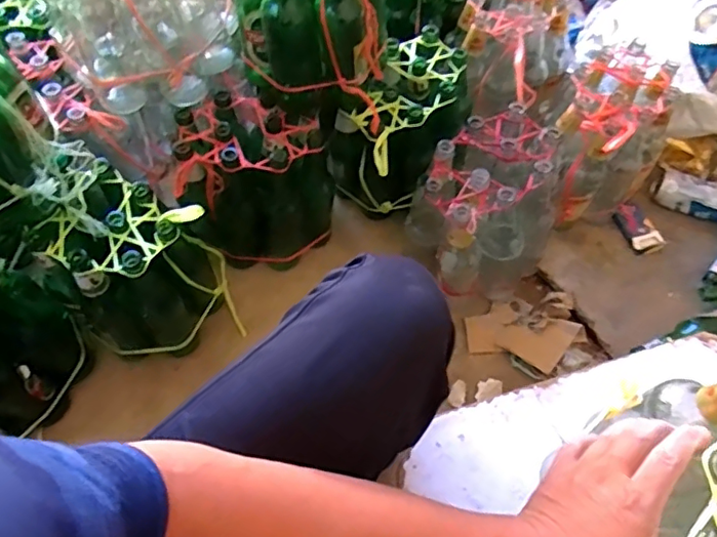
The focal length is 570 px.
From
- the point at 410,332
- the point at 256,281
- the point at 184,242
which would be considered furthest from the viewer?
the point at 256,281

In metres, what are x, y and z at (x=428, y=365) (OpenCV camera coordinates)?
(0.053, 0.074, 0.434)

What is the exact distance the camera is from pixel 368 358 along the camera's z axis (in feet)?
1.34

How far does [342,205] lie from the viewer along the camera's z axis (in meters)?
1.08

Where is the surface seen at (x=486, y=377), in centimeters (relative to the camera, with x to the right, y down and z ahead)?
(21.1, 18.0, 94.0)

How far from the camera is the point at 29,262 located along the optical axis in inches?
36.63

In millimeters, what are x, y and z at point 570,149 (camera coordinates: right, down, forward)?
(349, -197, 938)

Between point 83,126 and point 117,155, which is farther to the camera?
point 117,155

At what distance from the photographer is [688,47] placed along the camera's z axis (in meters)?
0.98

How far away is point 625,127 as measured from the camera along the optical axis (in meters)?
0.84

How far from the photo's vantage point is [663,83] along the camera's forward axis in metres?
0.94

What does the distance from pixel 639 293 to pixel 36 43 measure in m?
1.07

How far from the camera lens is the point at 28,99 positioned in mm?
666

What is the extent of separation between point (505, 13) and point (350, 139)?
13.73 inches

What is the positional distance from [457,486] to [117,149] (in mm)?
773

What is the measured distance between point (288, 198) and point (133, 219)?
0.770 feet

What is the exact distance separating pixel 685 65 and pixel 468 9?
0.38 m

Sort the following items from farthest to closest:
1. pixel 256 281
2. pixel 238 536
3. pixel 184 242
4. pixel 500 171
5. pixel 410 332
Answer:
pixel 256 281, pixel 500 171, pixel 184 242, pixel 410 332, pixel 238 536

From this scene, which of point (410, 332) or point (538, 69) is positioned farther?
point (538, 69)

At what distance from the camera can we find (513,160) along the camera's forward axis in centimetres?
83.1

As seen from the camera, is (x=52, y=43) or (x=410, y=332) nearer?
(x=410, y=332)

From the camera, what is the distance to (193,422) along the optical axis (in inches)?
16.29

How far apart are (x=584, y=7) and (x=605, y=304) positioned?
2.362 feet
